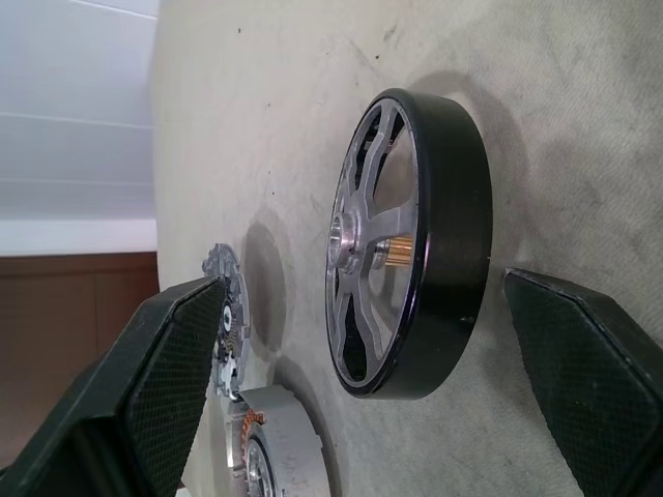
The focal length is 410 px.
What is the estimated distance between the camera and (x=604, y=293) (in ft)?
0.287

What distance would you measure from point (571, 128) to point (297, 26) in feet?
0.575

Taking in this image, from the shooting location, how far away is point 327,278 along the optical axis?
142 millimetres

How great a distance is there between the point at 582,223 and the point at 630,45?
0.037 meters

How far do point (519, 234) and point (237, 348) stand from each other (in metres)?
0.173

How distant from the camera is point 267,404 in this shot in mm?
188

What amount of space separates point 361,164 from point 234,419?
0.563 feet

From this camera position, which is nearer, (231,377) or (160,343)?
(160,343)

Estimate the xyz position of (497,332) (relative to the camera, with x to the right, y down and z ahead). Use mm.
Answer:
(45, 22, 106)

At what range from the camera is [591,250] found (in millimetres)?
89

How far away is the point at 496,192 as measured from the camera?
108mm

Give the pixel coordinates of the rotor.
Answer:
[410, 242]

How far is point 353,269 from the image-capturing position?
0.414 feet

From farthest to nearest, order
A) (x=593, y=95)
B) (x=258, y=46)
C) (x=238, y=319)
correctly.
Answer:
(x=258, y=46), (x=238, y=319), (x=593, y=95)

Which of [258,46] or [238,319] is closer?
[238,319]

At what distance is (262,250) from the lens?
279 millimetres

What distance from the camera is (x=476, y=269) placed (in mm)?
85

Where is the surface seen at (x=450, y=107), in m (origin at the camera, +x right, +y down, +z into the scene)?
(0.029, -0.033, 0.095)
